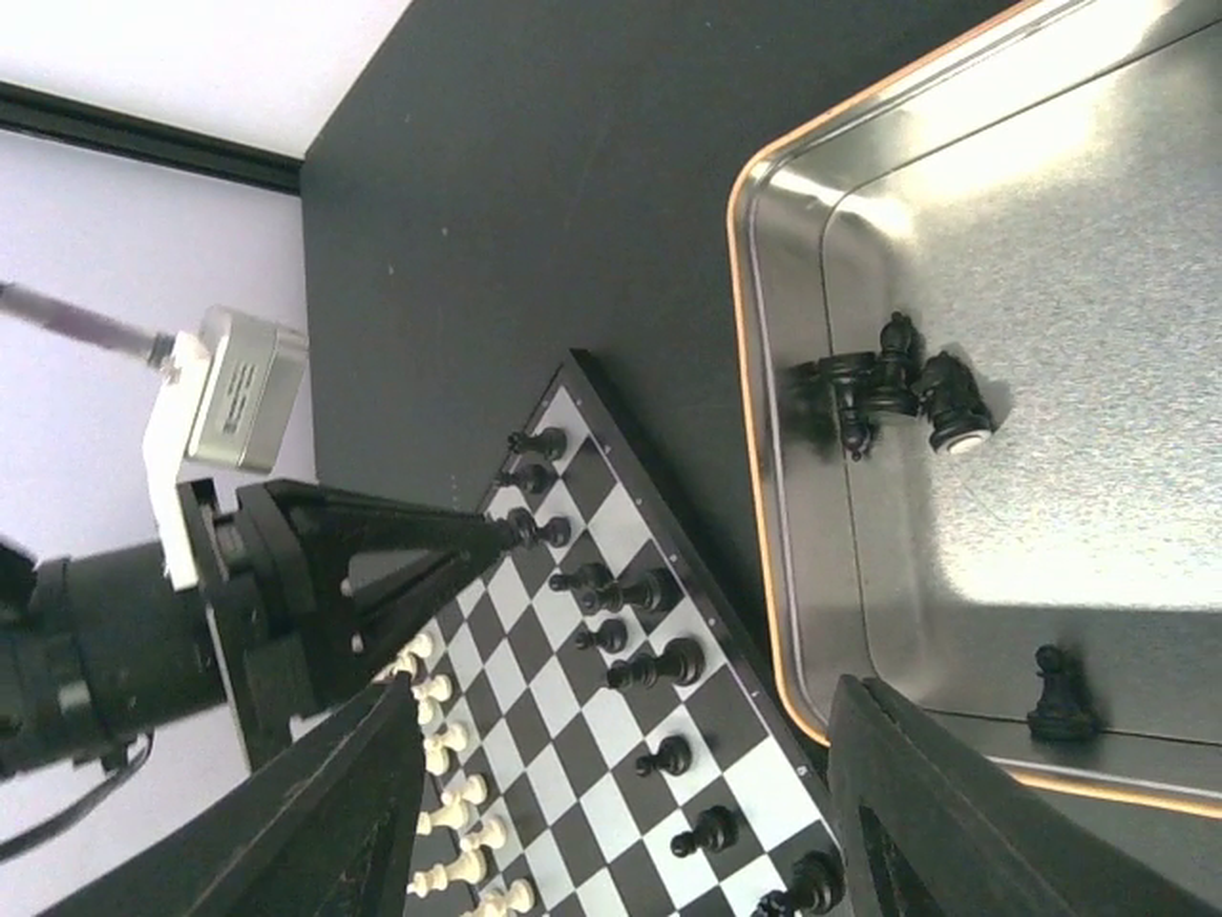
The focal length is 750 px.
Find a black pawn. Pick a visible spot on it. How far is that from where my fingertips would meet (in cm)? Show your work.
Where the fingertips would meet: pixel (624, 721), depth ≈ 9.6 cm
Black pawn: pixel (715, 831), depth ≈ 28.7 cm
Forward = object depth - fingertip depth = 28.7 - 9.6 = 19.1 cm
Right of the fingertips ≈ 4.0 cm
Down from the fingertips ≈ 11.0 cm
Straight-line distance = √(forward² + right² + down²) = √(19.1² + 4.0² + 11.0²) = 22.4 cm
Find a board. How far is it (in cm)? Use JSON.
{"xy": [562, 736], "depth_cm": 37.3}
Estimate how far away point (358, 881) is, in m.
0.079
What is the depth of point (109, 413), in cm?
66.4
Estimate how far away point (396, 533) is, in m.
0.251
